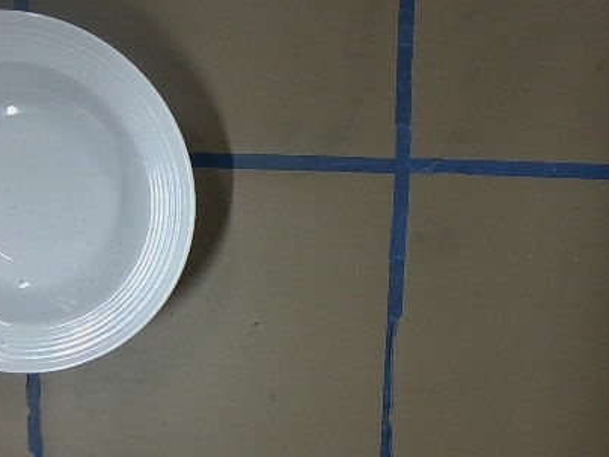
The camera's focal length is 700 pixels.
Operator: Need depth of the empty white round plate at (24, 189) from the camera.
Robot: The depth is 46.9 cm.
Operator: How far does the spot at (29, 190) sit from the empty white round plate at (24, 189)?
Robot: Straight line: 0.3 cm.
Operator: Range to the spot at (600, 121)?
Robot: 43.5 cm.
Operator: What's the depth to the spot at (85, 121)?
Robot: Depth: 45.2 cm.
Operator: Give me the range from the camera to the spot at (184, 371).
Robot: Around 48.4 cm.
Operator: 20 cm: is the spot at (62, 322) farther than that from the camera? Reply YES or NO.
Robot: YES
Operator: Can you estimate how far the spot at (600, 121) is from the spot at (184, 371)?
Robot: approx 32.3 cm
Operator: I need to know if the spot at (21, 290) is closer than 100 cm to the camera. Reply YES or NO.
Robot: YES
